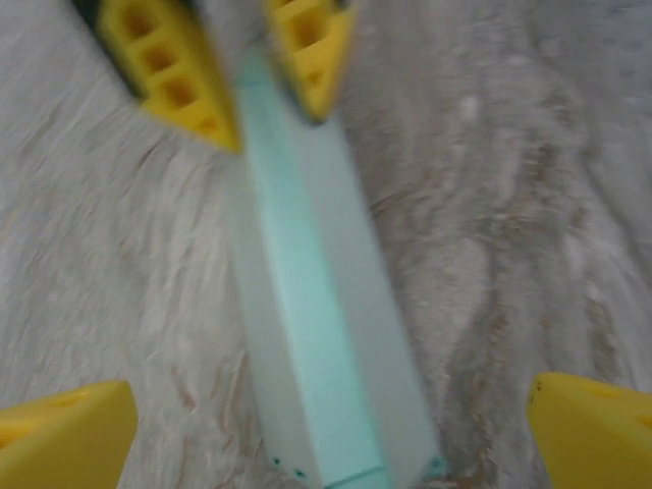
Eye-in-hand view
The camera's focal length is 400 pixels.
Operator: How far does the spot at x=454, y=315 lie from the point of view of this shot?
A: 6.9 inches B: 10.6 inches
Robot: B: 10.6 inches
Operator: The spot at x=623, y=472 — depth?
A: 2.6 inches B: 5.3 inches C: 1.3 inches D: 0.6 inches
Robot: A: 2.6 inches
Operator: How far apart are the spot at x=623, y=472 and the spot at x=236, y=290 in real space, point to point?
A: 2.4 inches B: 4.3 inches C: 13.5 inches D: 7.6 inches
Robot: D: 7.6 inches
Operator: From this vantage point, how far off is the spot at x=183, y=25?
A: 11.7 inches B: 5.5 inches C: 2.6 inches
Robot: B: 5.5 inches
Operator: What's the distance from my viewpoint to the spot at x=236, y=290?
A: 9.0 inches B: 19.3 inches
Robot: A: 9.0 inches
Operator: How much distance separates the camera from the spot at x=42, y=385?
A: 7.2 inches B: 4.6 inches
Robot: A: 7.2 inches
